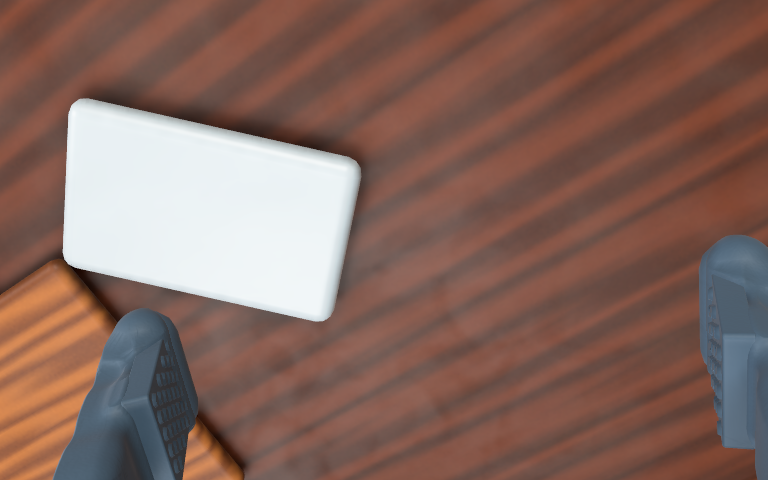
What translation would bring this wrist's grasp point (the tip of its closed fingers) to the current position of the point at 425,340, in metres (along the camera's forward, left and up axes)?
(0.140, -0.007, -0.023)

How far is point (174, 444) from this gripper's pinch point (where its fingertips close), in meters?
0.065

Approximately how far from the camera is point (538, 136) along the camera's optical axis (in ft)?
0.914

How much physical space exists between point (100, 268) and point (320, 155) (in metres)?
0.109

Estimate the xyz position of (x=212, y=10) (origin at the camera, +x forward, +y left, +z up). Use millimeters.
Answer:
(271, 66, 89)

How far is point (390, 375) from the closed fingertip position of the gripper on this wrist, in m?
0.154

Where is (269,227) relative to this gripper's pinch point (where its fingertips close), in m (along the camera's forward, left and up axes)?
(0.112, 0.059, 0.027)

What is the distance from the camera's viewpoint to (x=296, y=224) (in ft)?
0.937

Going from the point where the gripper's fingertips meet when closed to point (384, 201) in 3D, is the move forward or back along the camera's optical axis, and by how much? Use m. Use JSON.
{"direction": "forward", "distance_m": 0.118}

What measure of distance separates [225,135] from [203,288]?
0.221 feet

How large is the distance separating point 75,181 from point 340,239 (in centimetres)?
11.0

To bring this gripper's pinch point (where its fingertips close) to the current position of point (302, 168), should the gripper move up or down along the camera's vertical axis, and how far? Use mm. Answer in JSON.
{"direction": "up", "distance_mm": 50}

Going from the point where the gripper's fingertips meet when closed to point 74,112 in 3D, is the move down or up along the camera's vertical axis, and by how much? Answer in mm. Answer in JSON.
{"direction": "up", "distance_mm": 73}

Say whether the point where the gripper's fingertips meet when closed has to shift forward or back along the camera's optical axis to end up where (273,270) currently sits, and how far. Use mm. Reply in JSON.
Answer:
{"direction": "forward", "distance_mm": 119}

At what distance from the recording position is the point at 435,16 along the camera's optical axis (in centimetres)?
26.5

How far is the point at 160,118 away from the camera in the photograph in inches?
10.95

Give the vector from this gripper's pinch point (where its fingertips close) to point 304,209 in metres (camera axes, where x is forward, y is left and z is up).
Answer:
(0.108, 0.044, 0.035)

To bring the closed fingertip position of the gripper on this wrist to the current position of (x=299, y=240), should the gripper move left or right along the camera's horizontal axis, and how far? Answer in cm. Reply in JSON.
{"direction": "left", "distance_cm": 4.7}

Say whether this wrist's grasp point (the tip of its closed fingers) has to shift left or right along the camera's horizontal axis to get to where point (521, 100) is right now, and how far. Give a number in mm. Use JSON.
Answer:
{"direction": "right", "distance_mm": 42}

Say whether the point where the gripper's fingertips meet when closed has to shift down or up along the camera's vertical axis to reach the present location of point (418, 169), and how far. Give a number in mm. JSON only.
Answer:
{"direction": "up", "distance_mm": 51}
